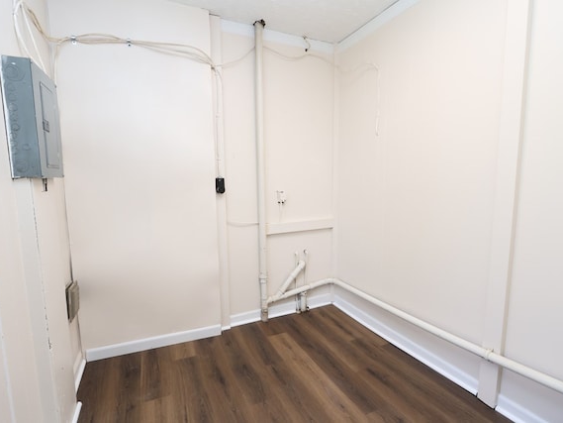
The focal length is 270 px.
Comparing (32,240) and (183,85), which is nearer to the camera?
(32,240)

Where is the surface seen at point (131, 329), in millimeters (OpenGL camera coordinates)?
(-1172, -913, -2033)

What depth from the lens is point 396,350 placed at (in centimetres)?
213

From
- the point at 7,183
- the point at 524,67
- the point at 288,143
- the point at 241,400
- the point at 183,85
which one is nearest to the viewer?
the point at 7,183

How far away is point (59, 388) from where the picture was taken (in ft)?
4.15

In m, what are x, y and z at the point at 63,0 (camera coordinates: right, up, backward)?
(-1.42, 1.37, -1.69)

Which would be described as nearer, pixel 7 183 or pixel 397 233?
pixel 7 183

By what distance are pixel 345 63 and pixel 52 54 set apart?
230 cm

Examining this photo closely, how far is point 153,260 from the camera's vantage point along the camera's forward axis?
2052 mm

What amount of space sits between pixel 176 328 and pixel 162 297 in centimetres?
29

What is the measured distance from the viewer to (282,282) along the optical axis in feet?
8.74

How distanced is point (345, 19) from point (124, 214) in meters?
2.34

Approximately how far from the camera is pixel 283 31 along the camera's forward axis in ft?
7.84

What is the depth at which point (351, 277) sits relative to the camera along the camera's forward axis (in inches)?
104

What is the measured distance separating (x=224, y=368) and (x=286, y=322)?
77 cm

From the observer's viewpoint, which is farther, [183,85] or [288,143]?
[288,143]

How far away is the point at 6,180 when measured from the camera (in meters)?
1.00

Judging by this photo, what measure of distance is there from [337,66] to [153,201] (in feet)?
6.99

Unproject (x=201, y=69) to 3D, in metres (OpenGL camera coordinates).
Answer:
(-0.63, 1.11, -2.08)

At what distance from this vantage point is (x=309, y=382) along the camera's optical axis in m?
1.77

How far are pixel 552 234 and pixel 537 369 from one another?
686mm

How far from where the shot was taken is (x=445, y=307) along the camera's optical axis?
1.82 m

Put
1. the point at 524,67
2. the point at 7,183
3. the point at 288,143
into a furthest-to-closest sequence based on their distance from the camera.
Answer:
the point at 288,143 → the point at 524,67 → the point at 7,183
